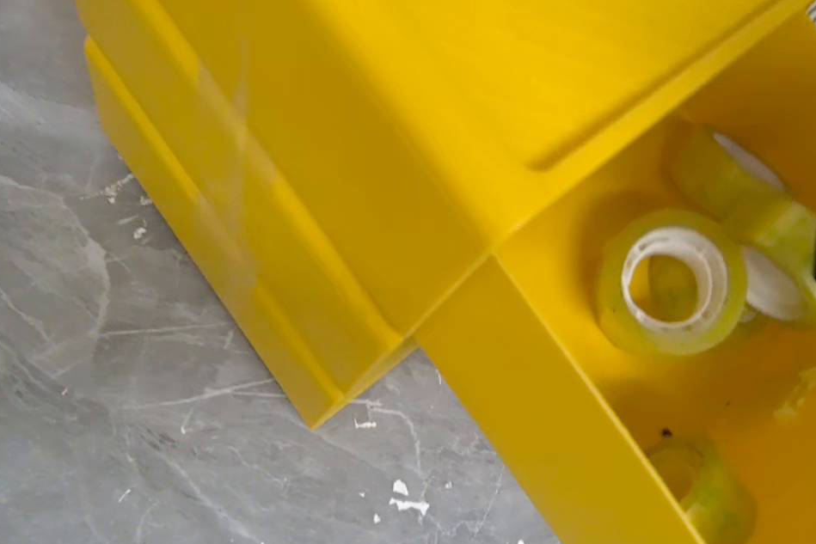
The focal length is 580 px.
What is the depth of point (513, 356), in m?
0.153
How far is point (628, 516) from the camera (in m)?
0.152
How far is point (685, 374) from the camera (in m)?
0.227
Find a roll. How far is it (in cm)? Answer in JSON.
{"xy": [699, 275], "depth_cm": 20.7}
